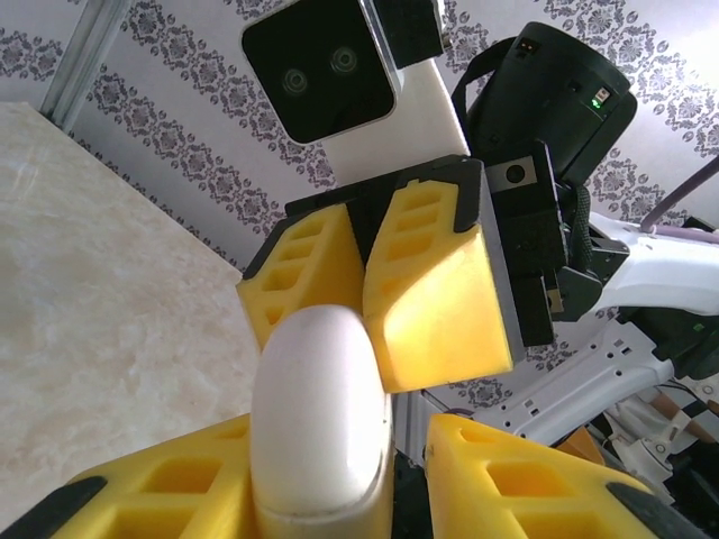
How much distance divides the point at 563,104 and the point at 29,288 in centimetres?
48.4

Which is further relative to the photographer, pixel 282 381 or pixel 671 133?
pixel 671 133

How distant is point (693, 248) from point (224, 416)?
17.73 inches

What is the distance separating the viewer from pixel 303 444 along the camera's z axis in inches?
2.41

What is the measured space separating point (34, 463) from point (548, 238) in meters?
0.378

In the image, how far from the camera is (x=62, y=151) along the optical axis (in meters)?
0.647

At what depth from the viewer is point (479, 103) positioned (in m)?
0.216

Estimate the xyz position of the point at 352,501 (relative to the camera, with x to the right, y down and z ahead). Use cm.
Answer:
(0.0, 3.2, 6.1)

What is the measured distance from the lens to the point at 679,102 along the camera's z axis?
0.612 metres

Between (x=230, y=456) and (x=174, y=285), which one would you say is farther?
(x=174, y=285)

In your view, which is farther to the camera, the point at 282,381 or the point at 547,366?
the point at 547,366

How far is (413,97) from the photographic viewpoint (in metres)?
0.144

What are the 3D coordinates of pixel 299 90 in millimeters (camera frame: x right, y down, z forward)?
(-18, -62, 148)

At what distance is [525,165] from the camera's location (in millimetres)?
148

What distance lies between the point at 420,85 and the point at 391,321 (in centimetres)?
9.0

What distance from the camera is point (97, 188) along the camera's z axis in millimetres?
633

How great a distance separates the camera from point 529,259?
0.490 ft

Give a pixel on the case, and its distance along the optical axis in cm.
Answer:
(321,417), 6.3 cm
